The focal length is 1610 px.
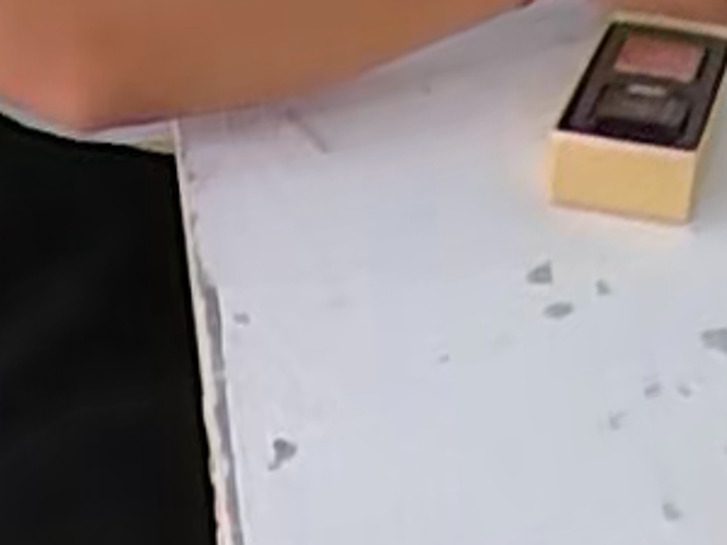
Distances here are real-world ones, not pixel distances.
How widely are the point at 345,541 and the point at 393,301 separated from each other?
12.2 centimetres

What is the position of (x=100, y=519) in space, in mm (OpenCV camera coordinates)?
(-127, 119, 773)

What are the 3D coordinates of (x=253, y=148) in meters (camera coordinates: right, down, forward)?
(-0.045, -0.050, 0.655)

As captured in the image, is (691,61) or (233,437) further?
(691,61)

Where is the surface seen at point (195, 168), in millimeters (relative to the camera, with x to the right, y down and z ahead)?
(-68, -42, 650)

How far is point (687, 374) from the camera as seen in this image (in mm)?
538

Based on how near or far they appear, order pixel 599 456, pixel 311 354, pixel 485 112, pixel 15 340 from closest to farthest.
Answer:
pixel 599 456 < pixel 311 354 < pixel 485 112 < pixel 15 340

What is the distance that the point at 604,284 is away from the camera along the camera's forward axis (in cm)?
57.7

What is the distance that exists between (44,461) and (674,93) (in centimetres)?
33.9

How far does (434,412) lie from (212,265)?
0.391 ft

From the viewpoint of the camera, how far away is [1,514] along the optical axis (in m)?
0.77

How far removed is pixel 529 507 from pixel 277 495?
7.7 centimetres

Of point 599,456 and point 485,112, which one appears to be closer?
point 599,456

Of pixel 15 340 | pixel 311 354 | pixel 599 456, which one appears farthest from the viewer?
pixel 15 340

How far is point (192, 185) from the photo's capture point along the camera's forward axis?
0.65 meters

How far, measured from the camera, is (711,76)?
0.65 m

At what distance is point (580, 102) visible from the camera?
629mm

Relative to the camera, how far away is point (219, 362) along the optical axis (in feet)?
1.79

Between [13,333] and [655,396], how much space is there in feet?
1.15

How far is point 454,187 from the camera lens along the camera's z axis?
2.060 ft

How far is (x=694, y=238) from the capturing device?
0.61 metres

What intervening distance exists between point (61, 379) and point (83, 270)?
124mm
